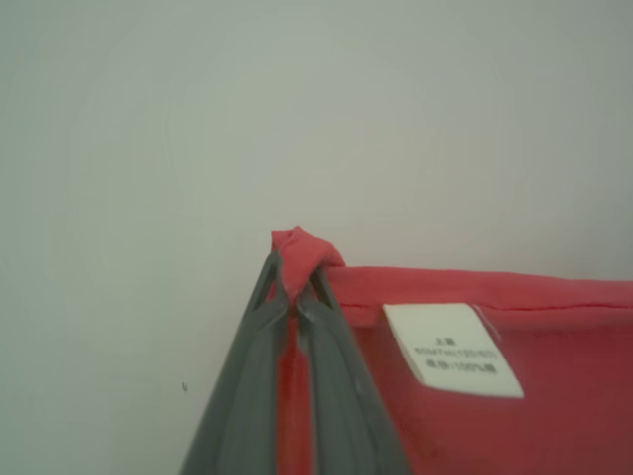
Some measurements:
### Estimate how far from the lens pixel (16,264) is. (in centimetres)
17.2 cm

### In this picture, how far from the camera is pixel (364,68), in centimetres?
28.2 cm

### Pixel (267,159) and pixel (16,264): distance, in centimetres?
17.3 cm

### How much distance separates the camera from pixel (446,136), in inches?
14.0 in

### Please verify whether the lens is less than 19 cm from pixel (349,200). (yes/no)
No

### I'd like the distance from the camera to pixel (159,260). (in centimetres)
20.6 cm

